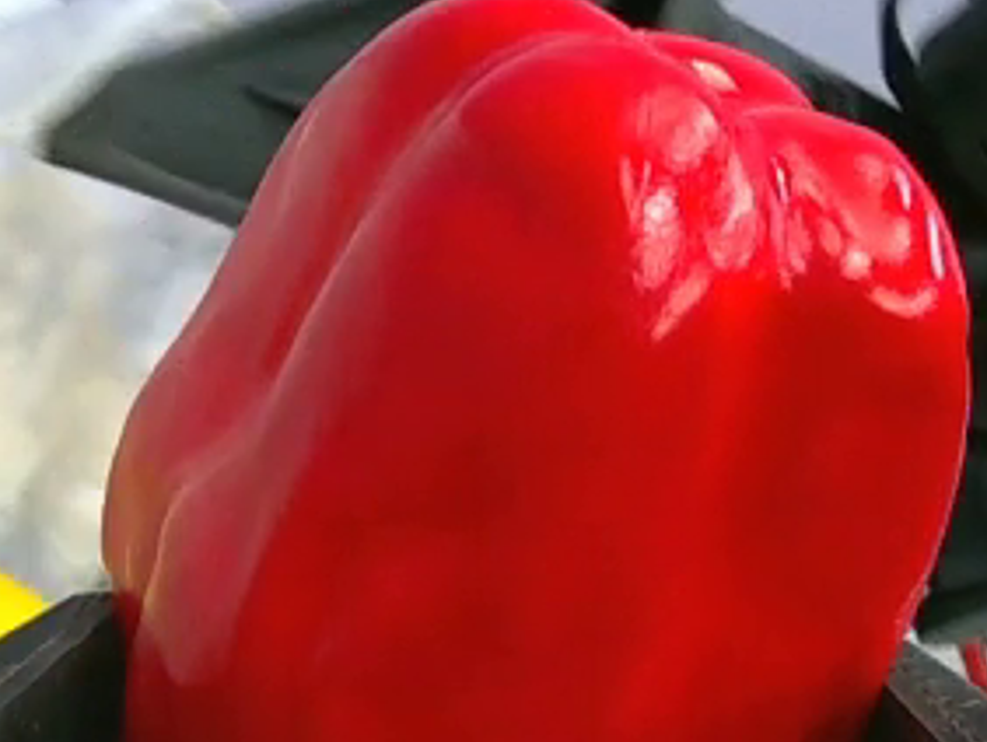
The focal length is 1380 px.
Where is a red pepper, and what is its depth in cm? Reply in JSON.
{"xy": [537, 470], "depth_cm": 9.6}
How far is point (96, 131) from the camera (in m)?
0.24
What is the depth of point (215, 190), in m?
0.24
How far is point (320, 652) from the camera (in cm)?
10.0
